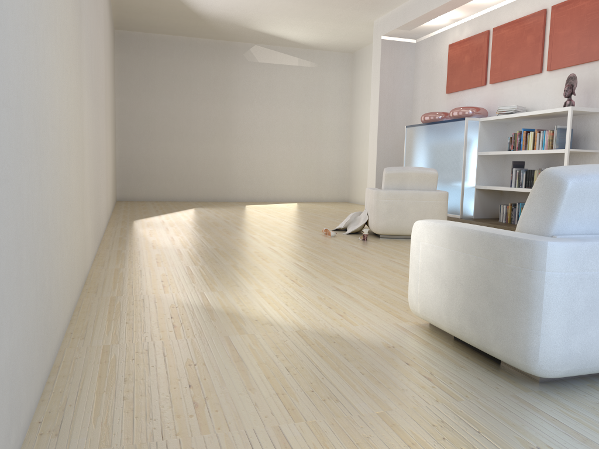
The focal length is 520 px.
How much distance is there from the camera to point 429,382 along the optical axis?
6.55 ft

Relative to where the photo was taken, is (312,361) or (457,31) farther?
(457,31)

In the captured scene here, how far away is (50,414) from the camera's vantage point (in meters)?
1.66

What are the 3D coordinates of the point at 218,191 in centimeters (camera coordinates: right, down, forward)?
(-185, -75, 1185)

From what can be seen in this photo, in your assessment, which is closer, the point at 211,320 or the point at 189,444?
the point at 189,444

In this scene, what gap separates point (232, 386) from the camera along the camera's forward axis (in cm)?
191

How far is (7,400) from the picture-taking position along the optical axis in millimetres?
1313

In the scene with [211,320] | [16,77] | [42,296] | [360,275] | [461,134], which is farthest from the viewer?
[461,134]

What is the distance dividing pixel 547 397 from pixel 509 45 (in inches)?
256

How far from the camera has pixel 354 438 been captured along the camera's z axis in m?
1.57

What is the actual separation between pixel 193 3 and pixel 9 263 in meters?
8.62

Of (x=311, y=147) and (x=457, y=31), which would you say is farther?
(x=311, y=147)

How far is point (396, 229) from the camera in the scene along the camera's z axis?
6092 mm

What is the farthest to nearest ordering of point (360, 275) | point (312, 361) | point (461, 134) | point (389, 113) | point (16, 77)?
point (389, 113) → point (461, 134) → point (360, 275) → point (312, 361) → point (16, 77)

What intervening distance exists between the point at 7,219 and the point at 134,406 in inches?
30.1

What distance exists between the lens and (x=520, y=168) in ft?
21.8

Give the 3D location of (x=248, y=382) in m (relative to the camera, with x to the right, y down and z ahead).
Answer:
(-0.19, 0.59, 1.95)

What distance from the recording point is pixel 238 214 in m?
8.74

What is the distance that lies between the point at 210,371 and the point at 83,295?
149 cm

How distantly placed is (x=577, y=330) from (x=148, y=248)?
3.98 metres

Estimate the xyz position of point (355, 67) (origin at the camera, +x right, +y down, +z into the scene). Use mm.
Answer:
(1323, -3720, 12287)

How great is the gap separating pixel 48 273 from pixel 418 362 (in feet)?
5.02

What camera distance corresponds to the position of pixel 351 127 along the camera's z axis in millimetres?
12547
